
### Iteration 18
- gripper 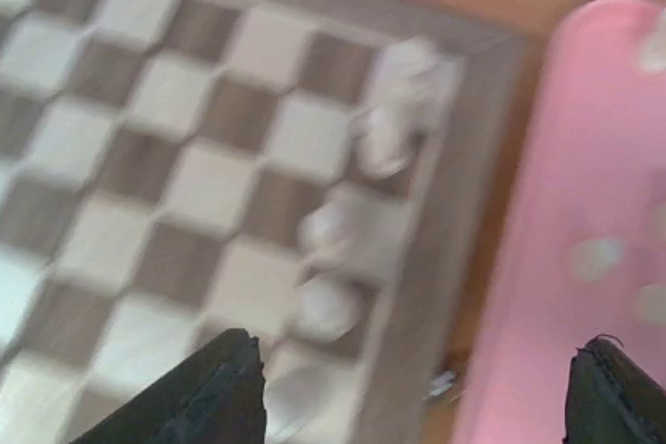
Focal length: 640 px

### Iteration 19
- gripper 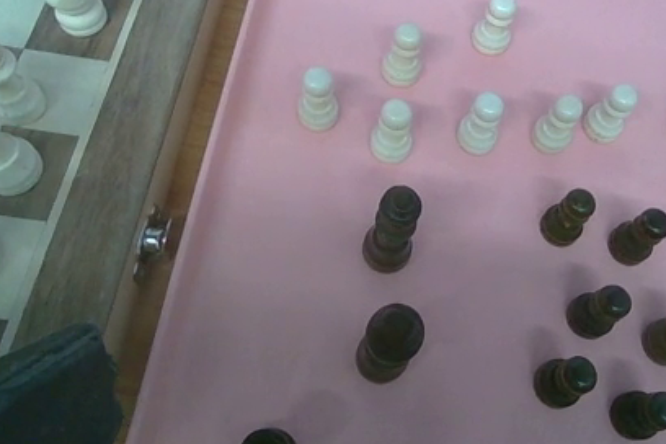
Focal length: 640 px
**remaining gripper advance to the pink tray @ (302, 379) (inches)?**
3.2

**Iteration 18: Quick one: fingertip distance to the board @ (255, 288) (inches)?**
5.9

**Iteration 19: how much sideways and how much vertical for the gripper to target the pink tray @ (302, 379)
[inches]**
left: 1.6, down: 3.3

